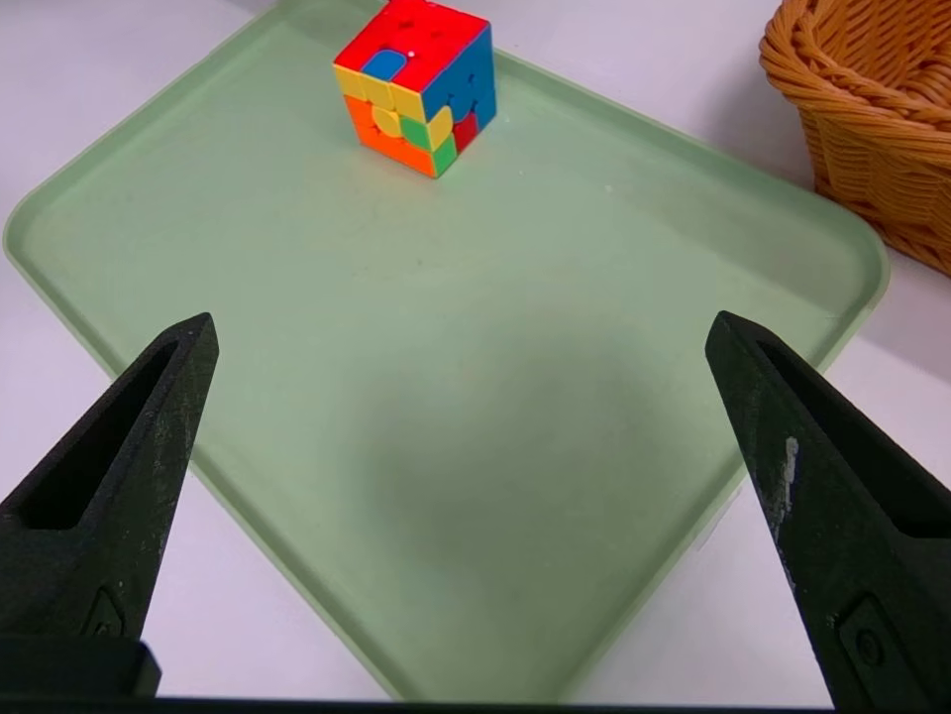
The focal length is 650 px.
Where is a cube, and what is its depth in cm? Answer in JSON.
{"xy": [415, 85], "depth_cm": 28.9}
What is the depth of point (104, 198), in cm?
37.6
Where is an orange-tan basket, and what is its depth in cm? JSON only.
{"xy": [905, 129], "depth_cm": 19.9}
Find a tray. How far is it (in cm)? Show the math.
Position in the image: (262, 279)
Edge pixels: (228, 508), (658, 123)
Size in the image = sqrt((658 - 228)^2 + (508 - 123)^2) = 577 px
Physical size ≈ 27.3 cm
Distance = focal length * physical size / size in the image = 650 * 27.3 / 577 = 30.8 cm
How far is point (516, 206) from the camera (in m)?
0.317
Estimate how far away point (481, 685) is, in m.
0.223
